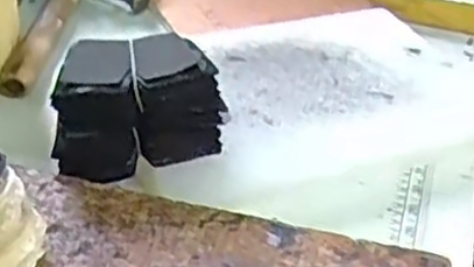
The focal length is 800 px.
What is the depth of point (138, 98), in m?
0.509
